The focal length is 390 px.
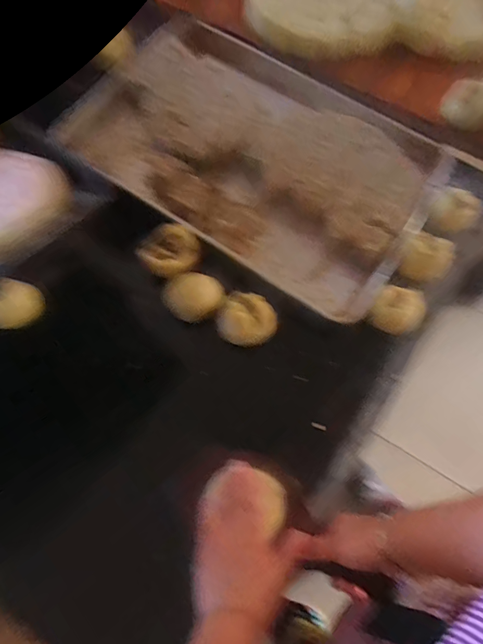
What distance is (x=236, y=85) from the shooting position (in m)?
0.712

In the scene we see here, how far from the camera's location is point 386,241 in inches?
24.26

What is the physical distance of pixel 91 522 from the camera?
2.378ft

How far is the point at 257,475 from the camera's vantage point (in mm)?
498

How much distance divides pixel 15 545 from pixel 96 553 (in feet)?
0.445

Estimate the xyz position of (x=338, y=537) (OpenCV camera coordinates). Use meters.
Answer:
(0.116, 0.258, 0.463)

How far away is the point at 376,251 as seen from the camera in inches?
24.16

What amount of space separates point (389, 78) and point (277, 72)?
210 mm

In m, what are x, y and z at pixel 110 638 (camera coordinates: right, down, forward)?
(-0.218, 0.525, 0.641)

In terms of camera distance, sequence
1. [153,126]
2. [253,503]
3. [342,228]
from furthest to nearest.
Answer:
[153,126], [342,228], [253,503]

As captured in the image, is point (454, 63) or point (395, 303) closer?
point (395, 303)

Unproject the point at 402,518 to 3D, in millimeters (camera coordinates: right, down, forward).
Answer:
(178, 217, 425)

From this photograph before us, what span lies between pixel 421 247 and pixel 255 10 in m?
0.597

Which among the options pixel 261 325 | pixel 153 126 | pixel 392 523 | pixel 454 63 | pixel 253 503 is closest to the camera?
pixel 392 523

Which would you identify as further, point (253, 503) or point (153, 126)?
point (153, 126)

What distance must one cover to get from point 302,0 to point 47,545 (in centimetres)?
114.5

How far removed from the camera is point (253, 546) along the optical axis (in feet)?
1.466

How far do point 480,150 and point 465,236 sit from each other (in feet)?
0.697

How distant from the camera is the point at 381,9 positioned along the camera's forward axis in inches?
28.36

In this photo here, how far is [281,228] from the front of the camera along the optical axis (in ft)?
2.198

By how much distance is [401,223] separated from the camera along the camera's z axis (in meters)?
0.635

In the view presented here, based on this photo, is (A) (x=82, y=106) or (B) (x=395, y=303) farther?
(A) (x=82, y=106)

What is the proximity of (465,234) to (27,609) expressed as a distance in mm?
946
